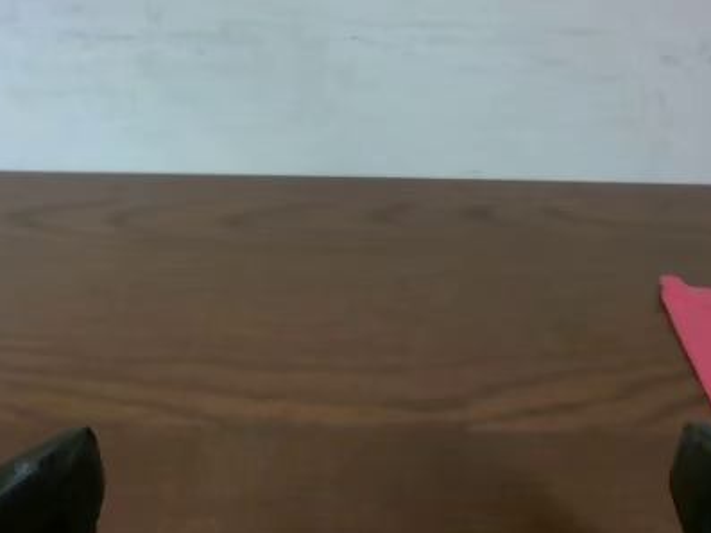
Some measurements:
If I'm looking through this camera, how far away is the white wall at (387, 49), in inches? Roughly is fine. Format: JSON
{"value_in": 21}
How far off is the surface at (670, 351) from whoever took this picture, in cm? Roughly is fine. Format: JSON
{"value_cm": 37}
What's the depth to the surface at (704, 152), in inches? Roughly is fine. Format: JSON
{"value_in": 22}
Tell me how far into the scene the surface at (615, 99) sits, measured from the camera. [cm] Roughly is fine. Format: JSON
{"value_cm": 54}
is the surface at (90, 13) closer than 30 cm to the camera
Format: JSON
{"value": false}
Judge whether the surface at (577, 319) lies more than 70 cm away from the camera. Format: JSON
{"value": false}
